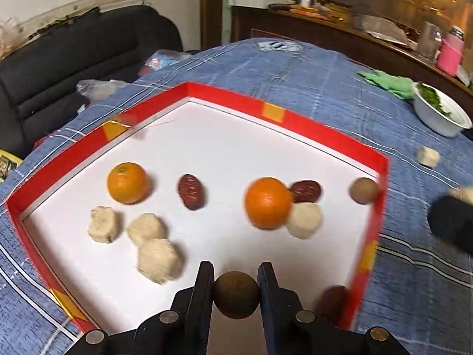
Let me know the depth of the dark red date.
=> 176 millimetres
Do you know how wide the dark red date is?
=> 20 millimetres
Which of these two is further from the camera: the red-rimmed tray, the small round brown fruit?
=> The red-rimmed tray
